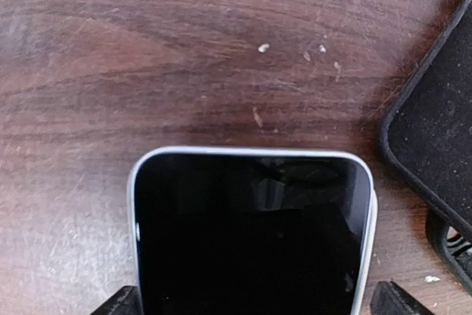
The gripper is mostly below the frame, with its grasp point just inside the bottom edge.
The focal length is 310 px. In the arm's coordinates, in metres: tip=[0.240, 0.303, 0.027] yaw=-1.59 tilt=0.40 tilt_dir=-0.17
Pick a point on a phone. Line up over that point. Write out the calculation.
Phone: at (253, 237)
Where the gripper would land: (260, 305)
Gap right in the picture ≈ -0.001 m
Gap up in the picture ≈ 0.026 m
Picture right, in the arm's axes = (cos(yaw), sin(yaw)) = (cos(-1.59), sin(-1.59)) = (-0.019, -1.000)
Picture up, in the arm's axes = (-sin(yaw), cos(yaw)) = (1.000, -0.019)
Move = gap right × picture right + gap up × picture up = -0.001 × (-0.019, -1.000) + 0.026 × (1.000, -0.019) = (0.026, 0.001) m
New position = tip + move = (0.240, 0.303) + (0.026, 0.001) = (0.266, 0.304) m
Distance to move = √(0.026² + 0.001²) = 0.026 m
Lined up before the move (within 0.02 m)? 0.026 ≥ 0.02, so no
